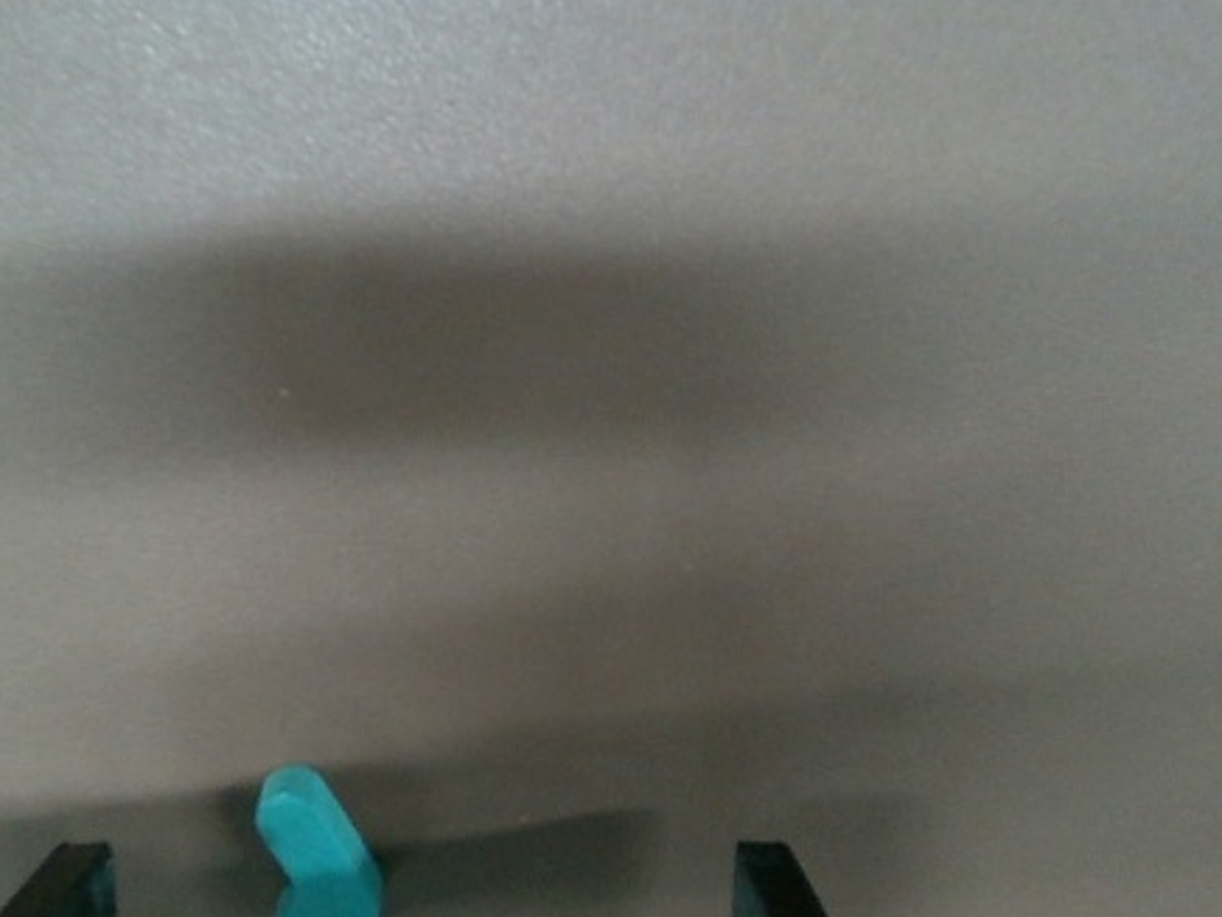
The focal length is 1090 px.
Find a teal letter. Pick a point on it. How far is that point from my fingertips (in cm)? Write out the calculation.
Where the fingertips would meet: pixel (425, 869), depth ~ 16.4 cm
Teal letter: pixel (320, 862), depth ~ 15.2 cm
Forward = object depth - fingertip depth = 15.2 - 16.4 = -1.2 cm
Right of the fingertips ~ -1.4 cm
Down from the fingertips ~ -0.5 cm
Straight-line distance = sqrt(forward**2 + right**2 + down**2) = sqrt((-1.2)**2 + (-1.4)**2 + (-0.5)**2) = 1.9 cm
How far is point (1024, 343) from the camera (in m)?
0.144
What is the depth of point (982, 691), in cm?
15.6
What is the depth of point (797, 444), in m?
0.146
